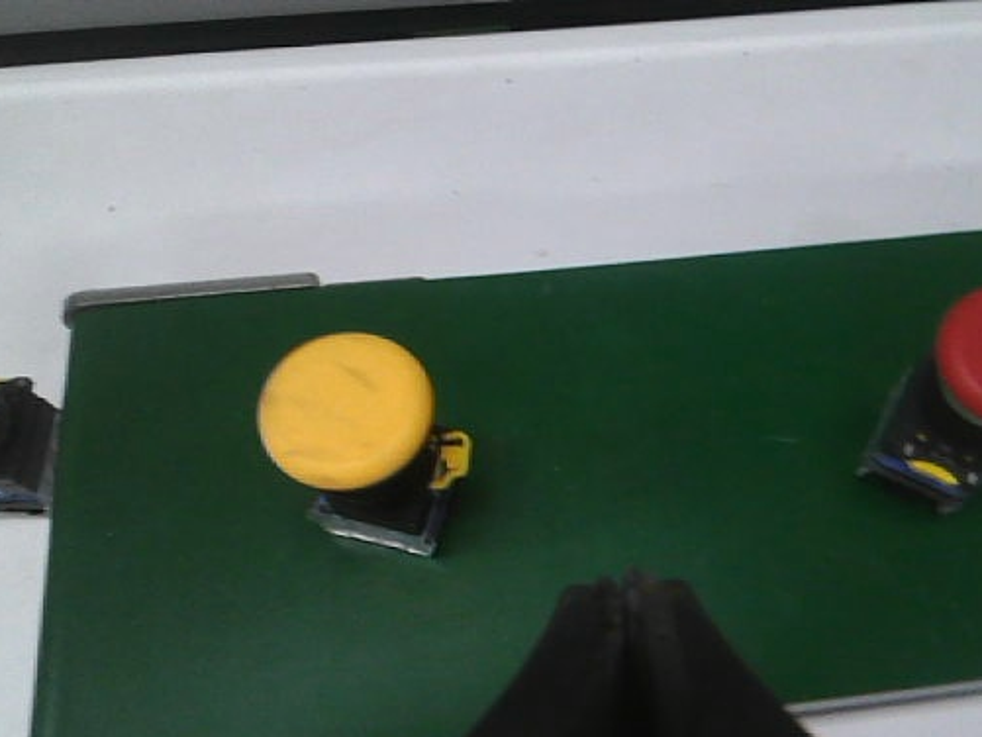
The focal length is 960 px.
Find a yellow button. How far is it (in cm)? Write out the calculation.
Pixel: (345, 412)
Opposite edges: (259, 411), (432, 411)
Size in pixels = 432 - 259 = 173 px
Actual size ~ 3.9 cm
Distance = focal length * actual size / size in pixels = 960 * 3.9 / 173 = 21.6 cm
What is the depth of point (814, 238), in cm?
40.2
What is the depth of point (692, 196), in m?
0.407
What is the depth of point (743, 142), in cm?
41.9
